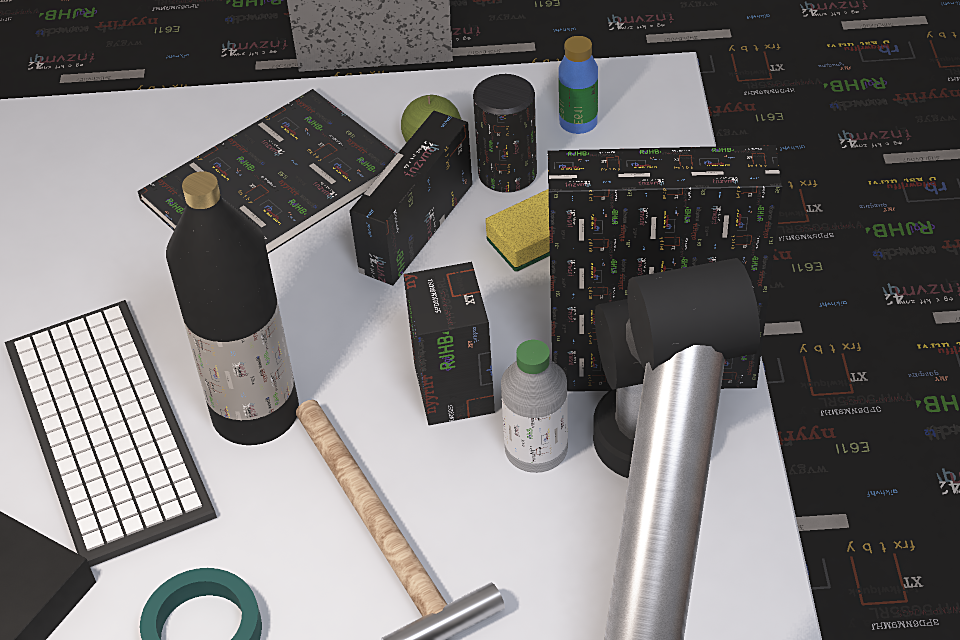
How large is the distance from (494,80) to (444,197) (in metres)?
0.137

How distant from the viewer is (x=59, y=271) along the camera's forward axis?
1751mm

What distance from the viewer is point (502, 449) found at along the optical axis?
1563 mm

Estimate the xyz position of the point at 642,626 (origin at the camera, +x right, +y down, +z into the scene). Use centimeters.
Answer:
(12.3, 23.1, 122.1)

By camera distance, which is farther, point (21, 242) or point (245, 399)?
point (21, 242)

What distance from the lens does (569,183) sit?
1.406 meters

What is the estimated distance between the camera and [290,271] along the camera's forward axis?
1.734m

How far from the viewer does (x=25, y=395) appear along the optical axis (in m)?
1.619

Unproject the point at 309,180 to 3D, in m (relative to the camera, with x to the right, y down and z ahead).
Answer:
(-0.190, -0.156, 1.805)

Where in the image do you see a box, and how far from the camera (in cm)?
(450,342), 150.1 cm

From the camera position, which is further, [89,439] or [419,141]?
[419,141]

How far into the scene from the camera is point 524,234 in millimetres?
1707

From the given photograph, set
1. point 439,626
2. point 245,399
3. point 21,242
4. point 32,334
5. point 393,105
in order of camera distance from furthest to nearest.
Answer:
point 393,105 → point 21,242 → point 32,334 → point 245,399 → point 439,626

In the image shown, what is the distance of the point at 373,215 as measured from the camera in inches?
64.95

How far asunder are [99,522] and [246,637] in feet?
0.664

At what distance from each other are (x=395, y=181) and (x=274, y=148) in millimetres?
223

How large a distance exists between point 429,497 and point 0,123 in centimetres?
76.3

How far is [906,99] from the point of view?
2.924 m

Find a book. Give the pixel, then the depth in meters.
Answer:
[283,169], 1.819 meters
